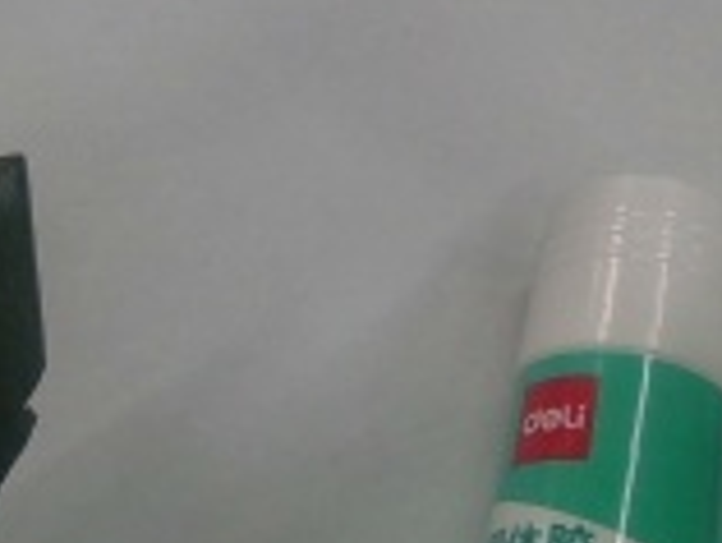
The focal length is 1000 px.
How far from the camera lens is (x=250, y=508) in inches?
4.77

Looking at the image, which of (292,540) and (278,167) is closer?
(292,540)

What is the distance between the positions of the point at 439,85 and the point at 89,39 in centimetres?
5.7

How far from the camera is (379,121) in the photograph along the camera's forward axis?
15.4 centimetres

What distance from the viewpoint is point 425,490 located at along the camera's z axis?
0.125 meters

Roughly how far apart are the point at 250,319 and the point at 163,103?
0.040 meters

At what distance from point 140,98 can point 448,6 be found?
0.056 m

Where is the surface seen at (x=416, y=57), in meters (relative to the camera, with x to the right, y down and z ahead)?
(0.009, -0.035, 0.163)

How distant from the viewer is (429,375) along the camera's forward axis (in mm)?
133

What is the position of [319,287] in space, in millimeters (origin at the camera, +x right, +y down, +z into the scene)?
(-6, 2, 138)

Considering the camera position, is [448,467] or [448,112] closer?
[448,467]

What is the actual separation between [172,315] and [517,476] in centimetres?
5.0

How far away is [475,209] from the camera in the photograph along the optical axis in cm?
14.8

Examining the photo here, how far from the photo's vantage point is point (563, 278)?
0.407ft

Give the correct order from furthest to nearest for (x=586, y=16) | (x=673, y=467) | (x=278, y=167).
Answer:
1. (x=586, y=16)
2. (x=278, y=167)
3. (x=673, y=467)

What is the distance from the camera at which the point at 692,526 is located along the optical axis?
0.103 m

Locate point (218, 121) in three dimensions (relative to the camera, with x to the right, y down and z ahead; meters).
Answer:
(-0.022, -0.023, 0.151)

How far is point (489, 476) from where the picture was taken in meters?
0.127

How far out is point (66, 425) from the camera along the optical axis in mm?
124

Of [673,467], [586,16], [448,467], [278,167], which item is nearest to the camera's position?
[673,467]

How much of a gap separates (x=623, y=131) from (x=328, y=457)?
0.239 feet

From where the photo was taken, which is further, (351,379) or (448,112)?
(448,112)
